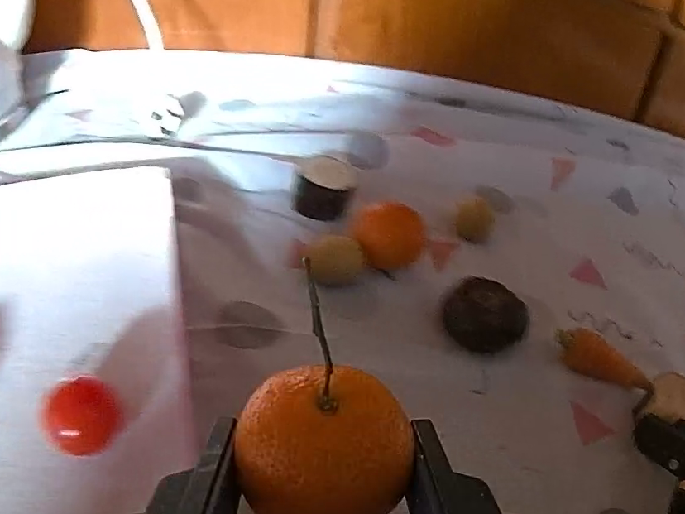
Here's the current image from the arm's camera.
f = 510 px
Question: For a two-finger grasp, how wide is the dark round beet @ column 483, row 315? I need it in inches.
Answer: Roughly 1.6 inches.

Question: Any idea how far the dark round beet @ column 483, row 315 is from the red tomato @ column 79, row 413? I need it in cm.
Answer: I get 17.8 centimeters.

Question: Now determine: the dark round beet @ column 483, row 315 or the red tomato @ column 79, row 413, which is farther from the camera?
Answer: It would be the dark round beet.

